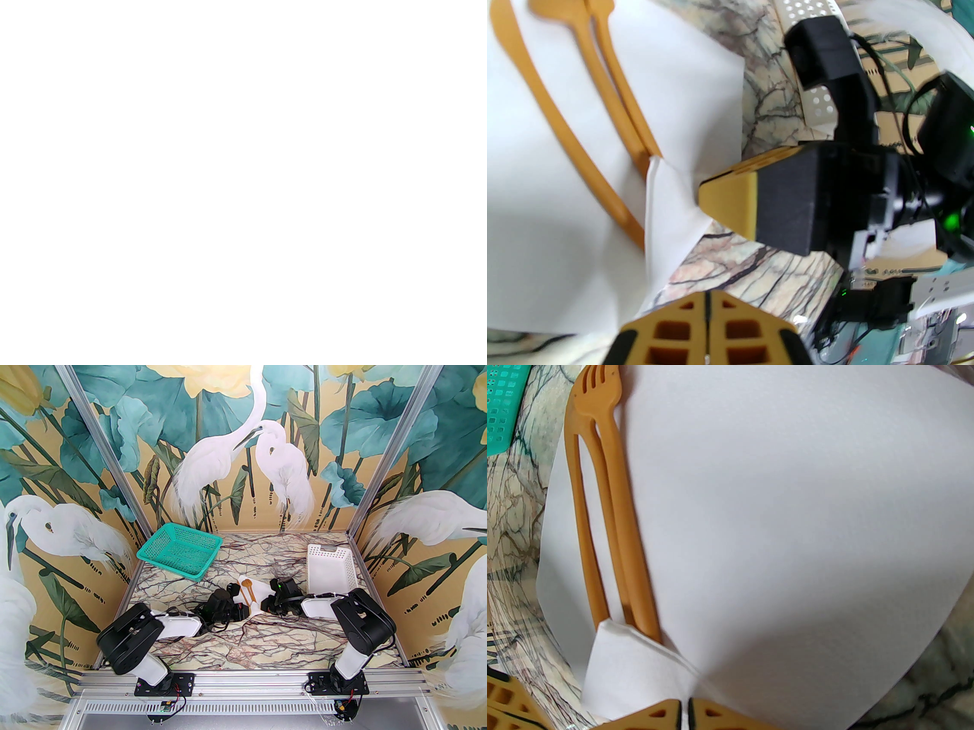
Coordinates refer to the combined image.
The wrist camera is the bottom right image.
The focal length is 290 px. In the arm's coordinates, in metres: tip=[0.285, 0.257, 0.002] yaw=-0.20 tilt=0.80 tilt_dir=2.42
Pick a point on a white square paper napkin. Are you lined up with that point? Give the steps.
White square paper napkin: pixel (805, 514)
Where the gripper would land if it went straight down: (699, 685)
Error right in the image ≈ 0.032 m
Error up in the image ≈ 0.059 m
Image right, in the arm's axes = (cos(yaw), sin(yaw)) = (cos(-0.20), sin(-0.20)) = (0.980, -0.199)
Image up, in the arm's axes = (-sin(yaw), cos(yaw)) = (0.199, 0.980)
Move = error right * image right + error up * image up = 0.032 * (0.980, -0.199) + 0.059 * (0.199, 0.980) = (0.043, 0.051) m
Goal = tip + move = (0.285, 0.257) + (0.043, 0.051) = (0.328, 0.308) m
Length of the move = sqrt(0.043^2 + 0.051^2) = 0.067 m
Lined up (within 0.02 m)? 0.067 >= 0.02, so no
